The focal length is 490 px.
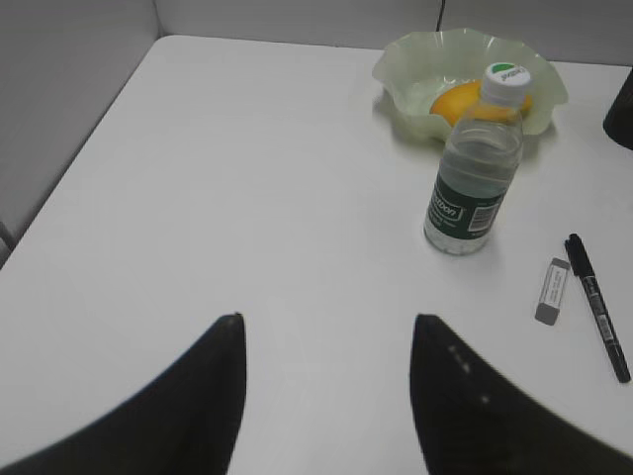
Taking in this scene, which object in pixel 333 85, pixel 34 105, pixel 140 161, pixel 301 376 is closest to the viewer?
pixel 301 376

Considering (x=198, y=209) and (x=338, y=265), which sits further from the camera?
(x=198, y=209)

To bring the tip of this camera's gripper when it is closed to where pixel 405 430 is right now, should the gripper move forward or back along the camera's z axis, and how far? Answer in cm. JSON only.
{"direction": "forward", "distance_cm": 22.1}

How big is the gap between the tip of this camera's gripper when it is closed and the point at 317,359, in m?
0.27

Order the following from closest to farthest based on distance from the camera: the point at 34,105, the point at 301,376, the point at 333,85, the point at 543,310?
1. the point at 301,376
2. the point at 543,310
3. the point at 34,105
4. the point at 333,85

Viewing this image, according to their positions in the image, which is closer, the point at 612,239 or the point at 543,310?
the point at 543,310

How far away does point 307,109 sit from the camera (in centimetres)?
59.5

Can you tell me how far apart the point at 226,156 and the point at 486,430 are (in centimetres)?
48.7

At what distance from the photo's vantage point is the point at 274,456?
0.33m

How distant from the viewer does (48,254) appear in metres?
0.44

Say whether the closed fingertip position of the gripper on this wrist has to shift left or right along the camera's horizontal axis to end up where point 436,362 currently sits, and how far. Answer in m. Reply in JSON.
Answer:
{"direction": "right", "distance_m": 0.021}

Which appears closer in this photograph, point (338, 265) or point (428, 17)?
point (338, 265)

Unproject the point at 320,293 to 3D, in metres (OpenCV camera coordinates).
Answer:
(0.004, 0.063, 0.415)

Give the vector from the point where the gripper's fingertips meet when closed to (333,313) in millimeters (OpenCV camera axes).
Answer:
(12, 42, 283)

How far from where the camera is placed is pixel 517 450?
6.6 cm

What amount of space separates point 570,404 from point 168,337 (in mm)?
305

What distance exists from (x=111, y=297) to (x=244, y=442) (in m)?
0.17

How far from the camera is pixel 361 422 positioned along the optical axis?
1.131ft

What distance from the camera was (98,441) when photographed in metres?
0.07

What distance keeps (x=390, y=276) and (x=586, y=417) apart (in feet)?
0.57

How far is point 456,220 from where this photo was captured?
1.352 ft

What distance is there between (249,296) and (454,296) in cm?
17.4

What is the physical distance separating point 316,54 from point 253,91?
123mm

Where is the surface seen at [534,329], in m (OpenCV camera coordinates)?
(0.176, 0.088, 0.396)

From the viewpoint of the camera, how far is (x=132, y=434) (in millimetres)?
70

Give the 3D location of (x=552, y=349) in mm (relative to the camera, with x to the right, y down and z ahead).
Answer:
(185, 102, 385)

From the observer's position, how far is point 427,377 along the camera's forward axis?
103mm
